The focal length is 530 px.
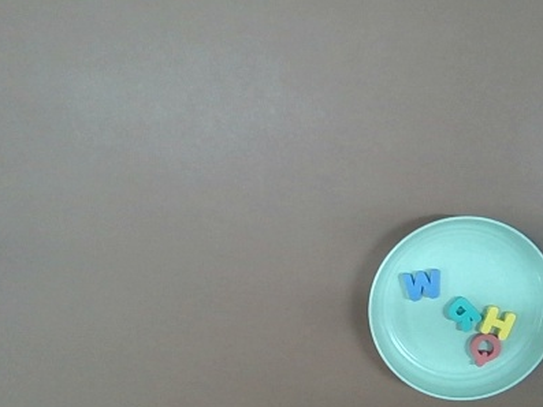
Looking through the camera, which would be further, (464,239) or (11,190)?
(11,190)

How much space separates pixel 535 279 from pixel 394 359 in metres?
0.174

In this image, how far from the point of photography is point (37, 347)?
2.077ft

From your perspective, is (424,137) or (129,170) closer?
(424,137)

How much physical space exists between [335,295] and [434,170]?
0.567 feet

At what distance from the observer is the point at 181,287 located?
1.975 feet

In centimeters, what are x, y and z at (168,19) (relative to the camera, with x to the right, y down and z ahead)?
(-10.4, -19.0, 58.3)

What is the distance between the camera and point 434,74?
0.544m

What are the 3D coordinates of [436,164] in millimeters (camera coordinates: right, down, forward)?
(175, -42, 550)

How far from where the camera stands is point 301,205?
575 mm

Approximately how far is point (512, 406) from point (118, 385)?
0.451 metres

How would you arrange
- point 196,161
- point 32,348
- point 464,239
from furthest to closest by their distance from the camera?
point 32,348 > point 196,161 > point 464,239

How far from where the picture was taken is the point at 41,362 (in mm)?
633

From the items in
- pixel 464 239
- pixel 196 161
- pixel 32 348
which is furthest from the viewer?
pixel 32 348

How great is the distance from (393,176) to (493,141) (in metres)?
0.111

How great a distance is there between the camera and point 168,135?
1.942ft

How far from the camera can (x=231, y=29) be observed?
1.882 feet

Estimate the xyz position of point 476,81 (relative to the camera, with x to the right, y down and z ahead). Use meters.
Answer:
(0.213, -0.127, 0.538)

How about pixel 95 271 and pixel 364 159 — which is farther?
pixel 95 271

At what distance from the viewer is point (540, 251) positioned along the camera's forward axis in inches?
20.05

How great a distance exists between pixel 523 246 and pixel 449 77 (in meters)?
0.193

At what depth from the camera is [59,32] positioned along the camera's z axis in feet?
1.975

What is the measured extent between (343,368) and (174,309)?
0.661ft
